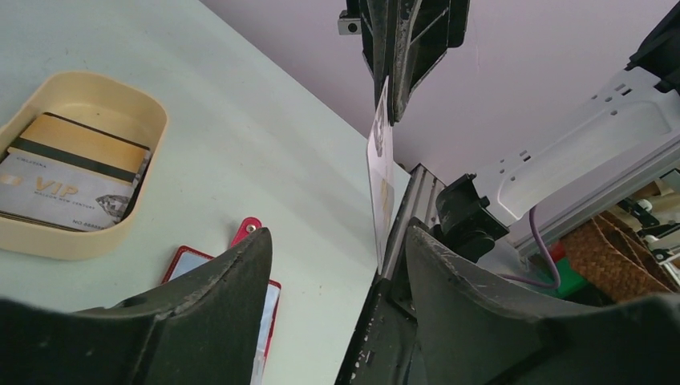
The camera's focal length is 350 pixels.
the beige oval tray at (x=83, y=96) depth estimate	34 cm
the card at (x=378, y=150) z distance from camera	14 cm
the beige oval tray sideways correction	left 26 cm
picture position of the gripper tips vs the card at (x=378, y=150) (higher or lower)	lower
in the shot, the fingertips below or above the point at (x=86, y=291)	above
